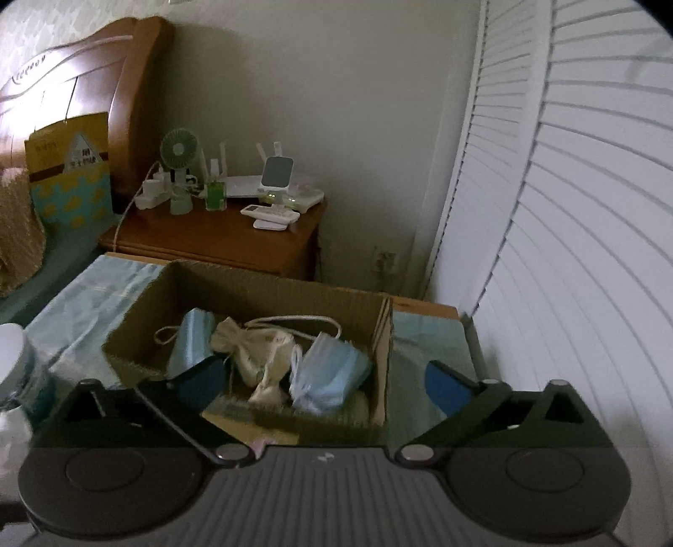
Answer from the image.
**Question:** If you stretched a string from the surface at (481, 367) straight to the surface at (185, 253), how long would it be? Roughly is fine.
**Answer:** ~538 millimeters

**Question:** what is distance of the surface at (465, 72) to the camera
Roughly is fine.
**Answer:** ~595 millimeters

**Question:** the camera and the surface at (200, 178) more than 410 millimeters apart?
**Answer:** yes

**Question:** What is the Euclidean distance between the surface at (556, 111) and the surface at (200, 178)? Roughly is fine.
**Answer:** ~854 millimeters

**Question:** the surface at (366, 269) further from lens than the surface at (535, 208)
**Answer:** yes

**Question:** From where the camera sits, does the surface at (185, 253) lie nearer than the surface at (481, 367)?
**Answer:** no

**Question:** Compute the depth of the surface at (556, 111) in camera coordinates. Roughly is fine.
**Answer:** ~214 millimeters

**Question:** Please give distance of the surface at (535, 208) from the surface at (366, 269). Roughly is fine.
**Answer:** ~733 millimeters

